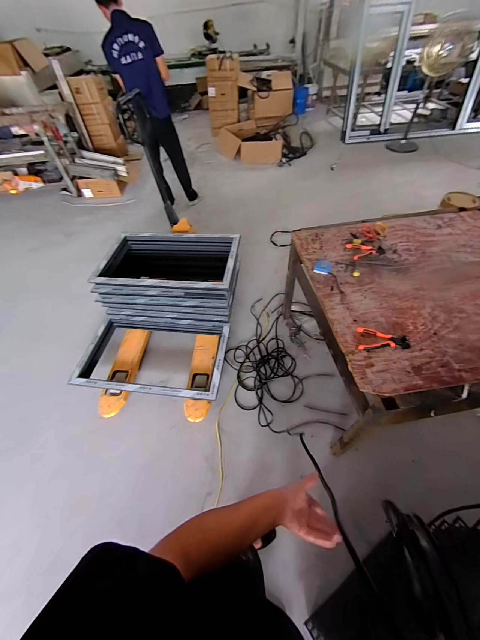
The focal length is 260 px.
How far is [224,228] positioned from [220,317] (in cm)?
121.3

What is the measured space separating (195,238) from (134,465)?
1.546 meters

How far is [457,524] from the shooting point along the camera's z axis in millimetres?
805

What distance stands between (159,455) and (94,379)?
61.8 centimetres

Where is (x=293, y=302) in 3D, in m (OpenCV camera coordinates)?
(0.401, -0.134, 1.928)

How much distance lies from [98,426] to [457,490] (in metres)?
1.959

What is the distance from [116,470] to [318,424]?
1.163 m

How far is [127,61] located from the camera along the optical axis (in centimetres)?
198.8

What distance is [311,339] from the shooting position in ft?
5.881

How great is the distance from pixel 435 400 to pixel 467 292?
0.499 metres

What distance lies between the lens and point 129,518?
52.53 inches

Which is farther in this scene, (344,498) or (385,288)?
(344,498)

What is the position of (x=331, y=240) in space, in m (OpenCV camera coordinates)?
(0.464, -0.403, 1.300)

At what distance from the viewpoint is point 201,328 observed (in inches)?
71.67

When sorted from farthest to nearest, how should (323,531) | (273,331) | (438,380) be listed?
1. (273,331)
2. (438,380)
3. (323,531)

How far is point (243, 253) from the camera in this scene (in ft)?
8.537

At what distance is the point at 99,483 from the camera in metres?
1.411

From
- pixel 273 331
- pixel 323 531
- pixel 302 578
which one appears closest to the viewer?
pixel 323 531

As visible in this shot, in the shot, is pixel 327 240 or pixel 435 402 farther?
pixel 327 240

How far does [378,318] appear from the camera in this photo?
3.224ft

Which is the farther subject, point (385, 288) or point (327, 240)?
point (327, 240)

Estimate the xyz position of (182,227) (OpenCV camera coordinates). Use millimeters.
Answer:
(-445, -712, 1985)

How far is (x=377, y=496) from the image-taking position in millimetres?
1276
